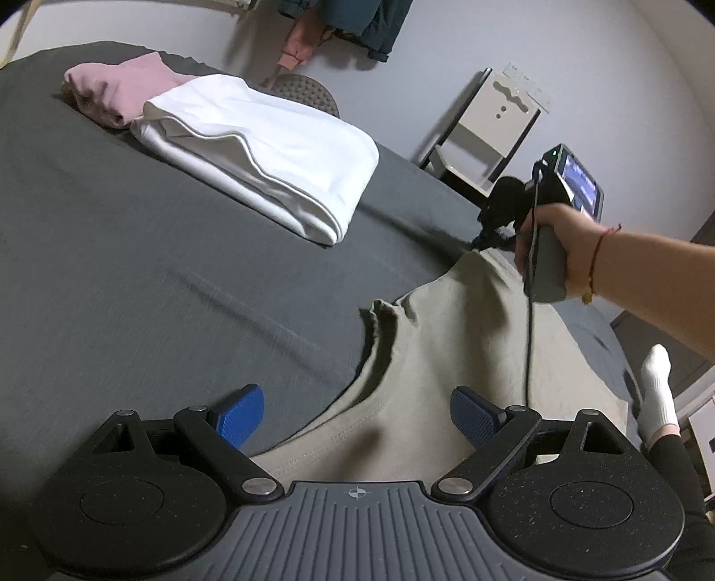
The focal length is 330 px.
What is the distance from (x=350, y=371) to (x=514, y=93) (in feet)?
5.58

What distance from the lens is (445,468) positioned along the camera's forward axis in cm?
18.2

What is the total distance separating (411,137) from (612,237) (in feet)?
4.95

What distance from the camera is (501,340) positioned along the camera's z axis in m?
0.31

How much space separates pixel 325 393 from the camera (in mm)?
176

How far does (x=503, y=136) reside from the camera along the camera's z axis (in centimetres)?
136.8

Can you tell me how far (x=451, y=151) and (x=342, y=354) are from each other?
1574 mm

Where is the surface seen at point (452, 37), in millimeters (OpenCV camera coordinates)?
(436, -1281, 1125)

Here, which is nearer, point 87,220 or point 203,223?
point 87,220

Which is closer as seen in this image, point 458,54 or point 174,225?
point 174,225

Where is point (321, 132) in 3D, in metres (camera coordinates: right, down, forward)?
(-0.038, -0.185, 0.310)

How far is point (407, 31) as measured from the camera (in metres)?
1.13

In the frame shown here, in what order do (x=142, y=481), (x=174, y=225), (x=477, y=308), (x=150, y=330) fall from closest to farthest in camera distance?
1. (x=142, y=481)
2. (x=150, y=330)
3. (x=174, y=225)
4. (x=477, y=308)

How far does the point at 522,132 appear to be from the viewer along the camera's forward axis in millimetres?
1352

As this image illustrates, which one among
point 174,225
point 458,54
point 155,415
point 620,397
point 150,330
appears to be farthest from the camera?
point 458,54

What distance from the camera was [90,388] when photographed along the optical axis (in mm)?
108

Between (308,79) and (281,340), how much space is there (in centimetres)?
157.7

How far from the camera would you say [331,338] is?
8.03 inches

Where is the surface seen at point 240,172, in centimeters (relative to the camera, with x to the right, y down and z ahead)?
(-9.1, -10.8, 23.2)

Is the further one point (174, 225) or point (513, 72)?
point (513, 72)

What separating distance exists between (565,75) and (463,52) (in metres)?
0.57

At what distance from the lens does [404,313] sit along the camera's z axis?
243 millimetres

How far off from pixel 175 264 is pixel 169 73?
11.23 inches
